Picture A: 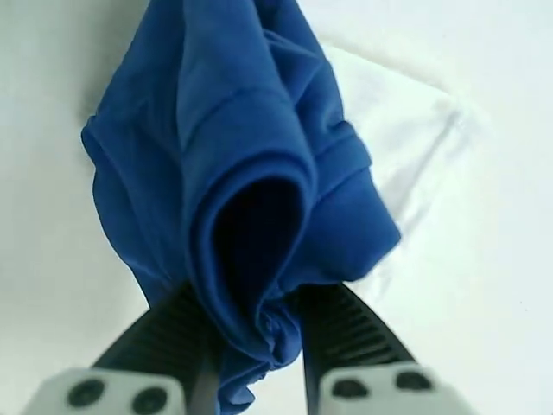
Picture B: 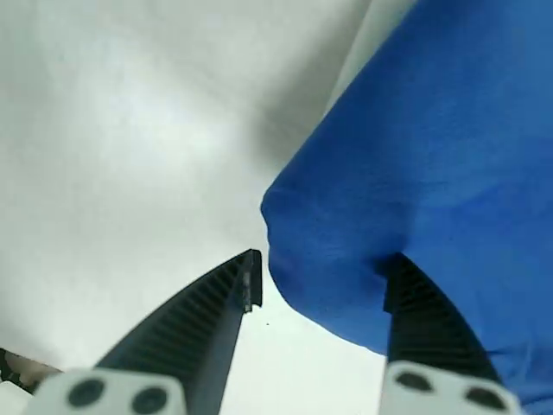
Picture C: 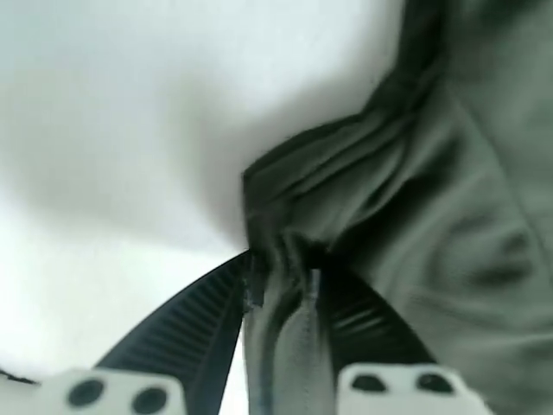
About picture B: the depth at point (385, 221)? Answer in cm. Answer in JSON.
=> {"answer_cm": 13.5}
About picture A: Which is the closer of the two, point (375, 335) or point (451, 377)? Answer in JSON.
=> {"answer": "point (375, 335)"}
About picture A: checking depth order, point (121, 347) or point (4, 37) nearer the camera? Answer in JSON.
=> {"answer": "point (121, 347)"}
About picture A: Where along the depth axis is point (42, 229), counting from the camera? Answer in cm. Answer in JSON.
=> {"answer_cm": 21.7}
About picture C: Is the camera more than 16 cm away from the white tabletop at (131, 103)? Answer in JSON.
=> {"answer": false}
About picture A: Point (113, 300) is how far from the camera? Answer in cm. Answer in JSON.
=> {"answer_cm": 23.4}
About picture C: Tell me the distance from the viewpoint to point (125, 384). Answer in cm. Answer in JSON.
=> {"answer_cm": 7.2}
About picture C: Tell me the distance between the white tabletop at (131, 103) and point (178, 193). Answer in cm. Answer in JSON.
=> {"answer_cm": 2.4}
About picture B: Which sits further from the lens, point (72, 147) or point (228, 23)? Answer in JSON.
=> {"answer": "point (72, 147)"}
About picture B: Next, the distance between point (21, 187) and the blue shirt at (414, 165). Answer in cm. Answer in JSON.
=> {"answer_cm": 17.1}
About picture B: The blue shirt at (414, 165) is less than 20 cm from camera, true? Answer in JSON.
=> {"answer": true}
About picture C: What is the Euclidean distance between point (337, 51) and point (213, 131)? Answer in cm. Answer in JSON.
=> {"answer_cm": 3.3}
